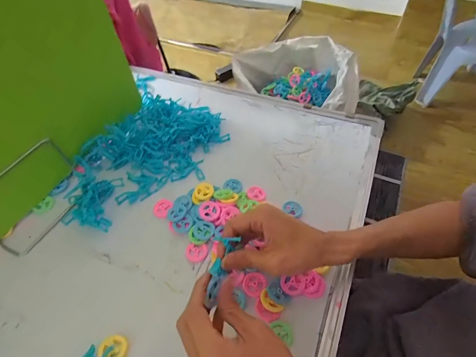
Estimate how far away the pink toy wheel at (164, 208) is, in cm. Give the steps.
Endpoints: (167, 199), (157, 217)
Actual size ≈ 3.2 cm
Size in pixels = √((167 − 157)² + (217 − 199)²) = 21 px
Focal length ≈ 280 px
Depth = focal length × actual size ÷ size in pixels = 280 × 3.2 ÷ 21 = 42.7 cm
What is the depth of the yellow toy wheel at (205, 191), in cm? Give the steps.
Endpoints: (193, 191), (214, 191)
Actual size ≈ 3.2 cm
Size in pixels = 214 − 193 = 21 px
Depth = focal length × actual size ÷ size in pixels = 280 × 3.2 ÷ 21 = 42.7 cm
